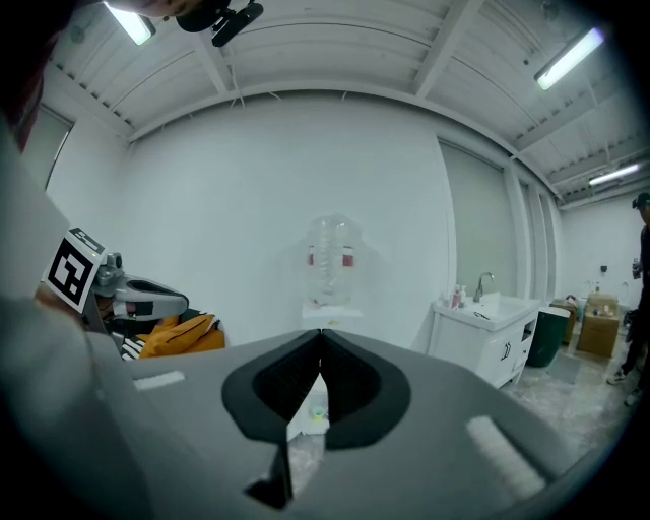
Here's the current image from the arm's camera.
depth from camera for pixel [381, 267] 1038 millimeters from the camera.
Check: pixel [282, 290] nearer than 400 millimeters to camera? No.
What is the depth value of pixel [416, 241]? Its depth is about 1060 millimeters.
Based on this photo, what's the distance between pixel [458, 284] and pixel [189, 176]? 2559 millimeters
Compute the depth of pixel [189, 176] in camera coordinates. About 1006 millimeters.
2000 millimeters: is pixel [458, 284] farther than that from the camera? No.
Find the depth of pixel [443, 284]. 1067 millimeters or so.
